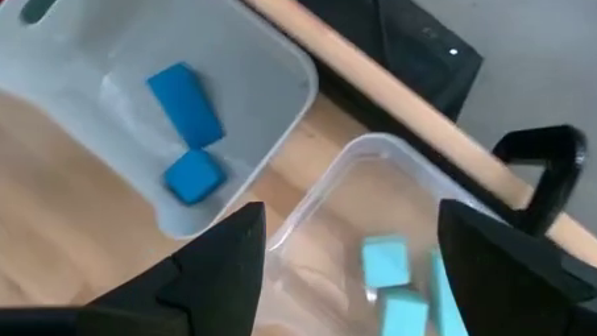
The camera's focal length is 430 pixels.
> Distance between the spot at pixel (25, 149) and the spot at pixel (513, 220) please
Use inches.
15.4
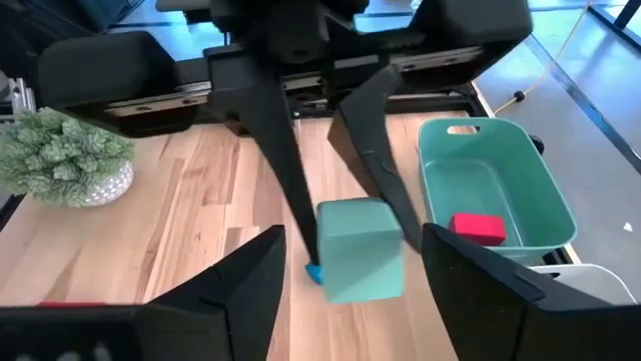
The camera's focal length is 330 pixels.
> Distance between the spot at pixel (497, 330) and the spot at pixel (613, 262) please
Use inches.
67.5
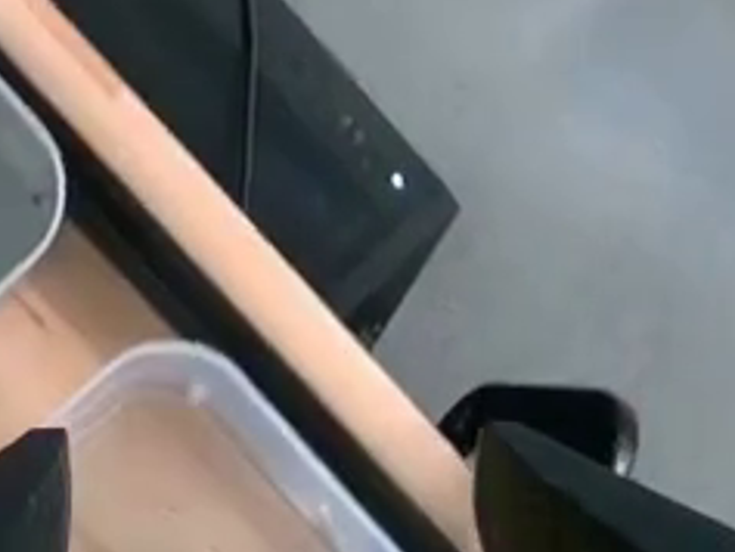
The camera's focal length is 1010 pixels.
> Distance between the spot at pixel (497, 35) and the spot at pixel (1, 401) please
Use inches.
43.3
